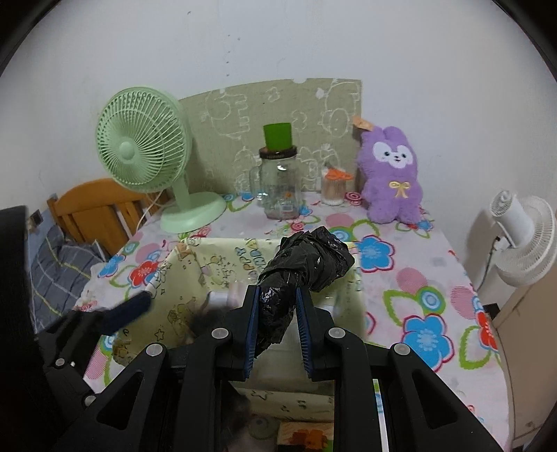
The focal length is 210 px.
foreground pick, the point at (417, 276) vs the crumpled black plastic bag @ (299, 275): The crumpled black plastic bag @ (299, 275).
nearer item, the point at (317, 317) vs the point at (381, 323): The point at (317, 317).
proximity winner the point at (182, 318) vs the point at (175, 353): The point at (175, 353).
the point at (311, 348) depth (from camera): 7 centimetres.
